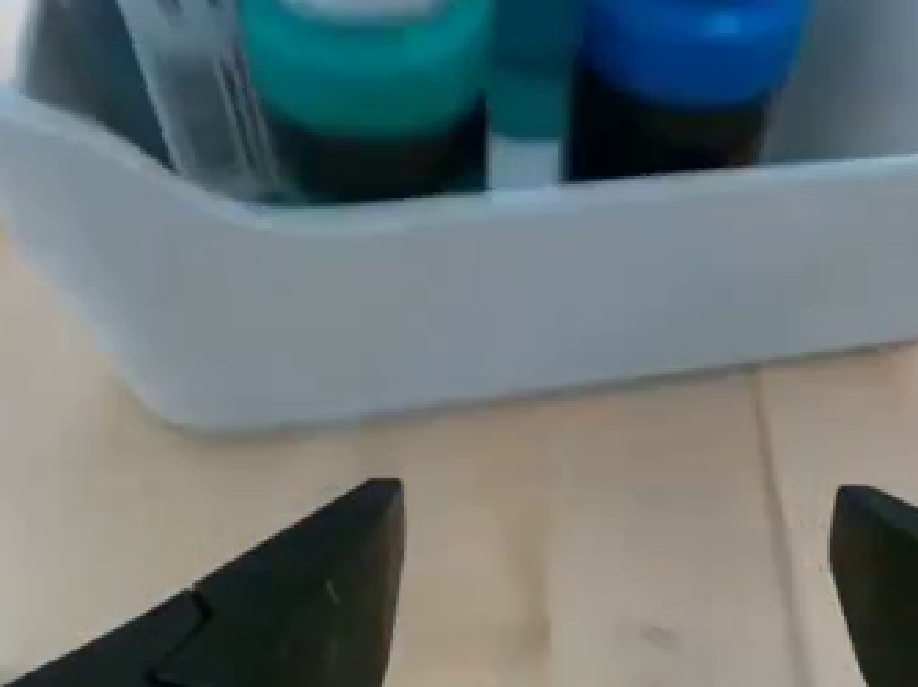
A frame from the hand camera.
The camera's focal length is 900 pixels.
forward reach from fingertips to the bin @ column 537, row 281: 4.0 cm.
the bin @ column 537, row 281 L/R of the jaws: Left.
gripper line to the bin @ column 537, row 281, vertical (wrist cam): 1.9 cm up.
